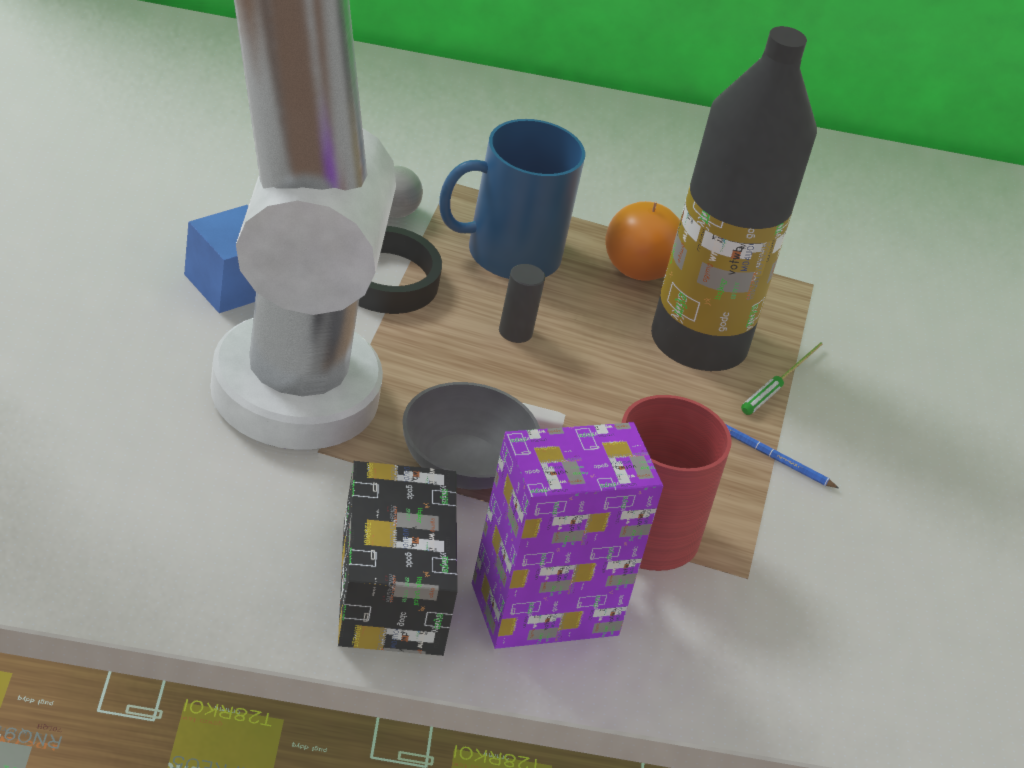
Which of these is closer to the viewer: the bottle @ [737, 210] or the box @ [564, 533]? The box
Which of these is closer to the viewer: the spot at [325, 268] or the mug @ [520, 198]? The spot at [325, 268]
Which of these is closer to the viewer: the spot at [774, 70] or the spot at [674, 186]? The spot at [774, 70]
